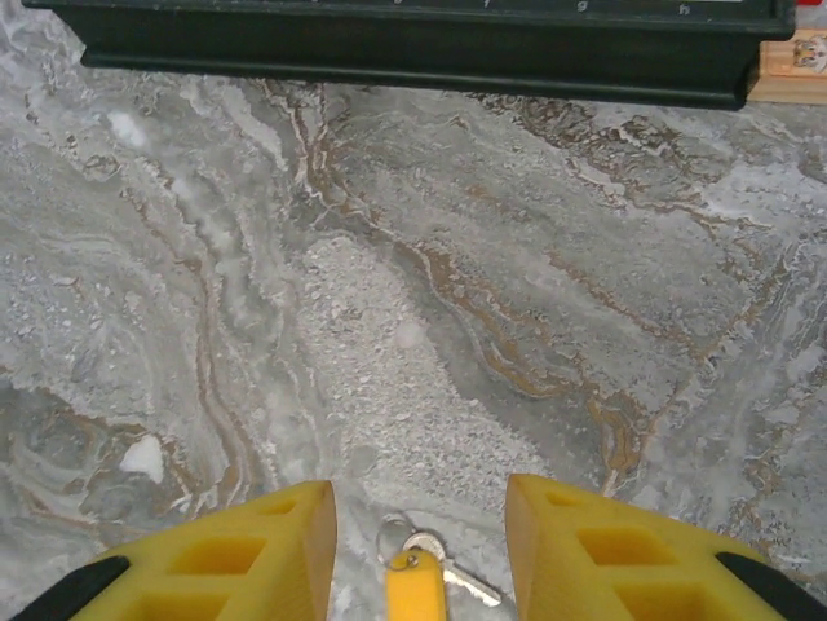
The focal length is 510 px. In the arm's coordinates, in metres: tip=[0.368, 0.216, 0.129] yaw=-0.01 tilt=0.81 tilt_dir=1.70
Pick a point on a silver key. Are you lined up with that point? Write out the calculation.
Silver key: at (427, 542)
Where the gripper would land if it went straight down: (463, 501)
Gap right in the image ~ -0.015 m
Gap up in the image ~ -0.015 m
Image right, in the arm's axes = (cos(yaw), sin(yaw)) = (cos(-0.01), sin(-0.01)) = (1.000, -0.010)
Image up, in the arm's axes = (-sin(yaw), cos(yaw)) = (0.010, 1.000)
Move = gap right * image right + gap up * image up = -0.015 * (1.000, -0.010) + (-0.015) * (0.010, 1.000) = (-0.015, -0.015) m
New position = tip + move = (0.368, 0.216) + (-0.015, -0.015) = (0.353, 0.201) m
Length of the move = sqrt((-0.015)**2 + (-0.015)**2) = 0.021 m
Lined up (within 0.02 m)? 0.021 >= 0.02, so no
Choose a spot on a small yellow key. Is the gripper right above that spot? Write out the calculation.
Small yellow key: at (415, 588)
Where the gripper would land if it went straight down: (463, 501)
Gap right in the image ~ -0.019 m
Gap up in the image ~ -0.030 m
Image right, in the arm's axes = (cos(yaw), sin(yaw)) = (cos(-0.01), sin(-0.01)) = (1.000, -0.010)
Image up, in the arm's axes = (-sin(yaw), cos(yaw)) = (0.010, 1.000)
Move = gap right * image right + gap up * image up = -0.019 * (1.000, -0.010) + (-0.030) * (0.010, 1.000) = (-0.019, -0.030) m
New position = tip + move = (0.368, 0.216) + (-0.019, -0.030) = (0.349, 0.186) m
Length of the move = sqrt((-0.019)**2 + (-0.030)**2) = 0.036 m
Lined up (within 0.02 m)? 0.036 >= 0.02, so no
